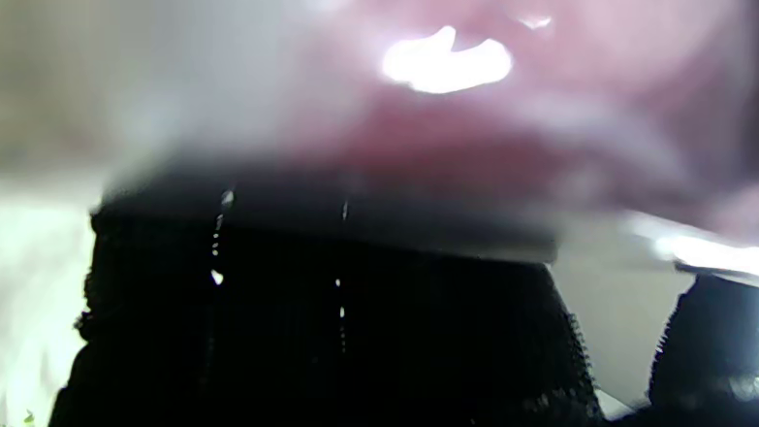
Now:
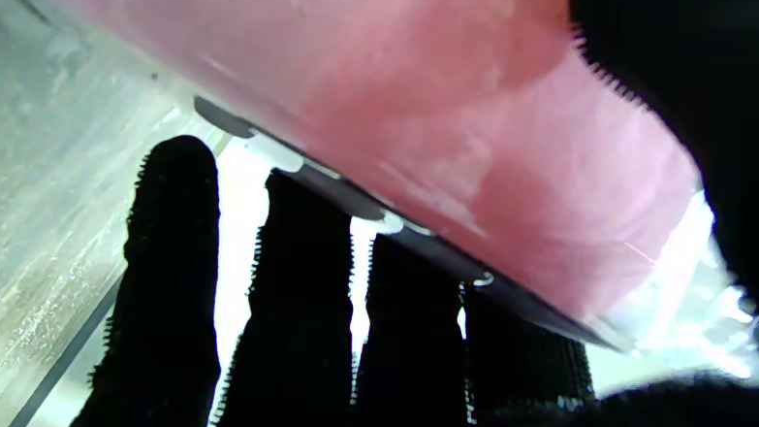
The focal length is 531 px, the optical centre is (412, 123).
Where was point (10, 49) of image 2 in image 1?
out of view
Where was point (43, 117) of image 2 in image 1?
out of view
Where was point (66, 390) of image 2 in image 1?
out of view
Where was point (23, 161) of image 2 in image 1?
out of view
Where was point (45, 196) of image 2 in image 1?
out of view
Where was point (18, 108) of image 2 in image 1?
out of view
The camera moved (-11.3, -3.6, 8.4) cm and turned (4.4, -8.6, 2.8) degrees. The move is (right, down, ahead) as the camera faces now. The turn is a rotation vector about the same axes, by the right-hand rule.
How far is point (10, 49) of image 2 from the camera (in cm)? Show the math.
Same point in image 1: out of view, so can't triangulate
Depth by eye: about 9.0 cm
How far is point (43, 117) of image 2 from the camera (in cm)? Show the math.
Same point in image 1: out of view, so can't triangulate
Depth by eye: about 11.7 cm
